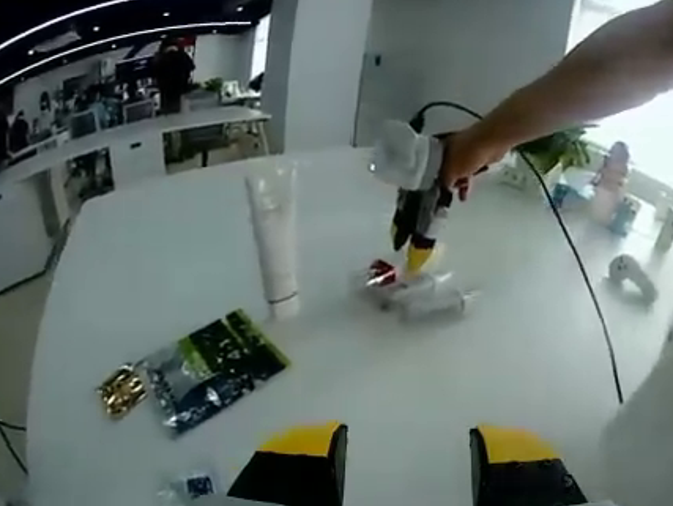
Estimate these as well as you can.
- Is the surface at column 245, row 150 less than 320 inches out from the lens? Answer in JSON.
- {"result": true}
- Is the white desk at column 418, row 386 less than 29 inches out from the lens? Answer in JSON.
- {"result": true}
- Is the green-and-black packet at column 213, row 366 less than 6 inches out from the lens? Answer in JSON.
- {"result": false}
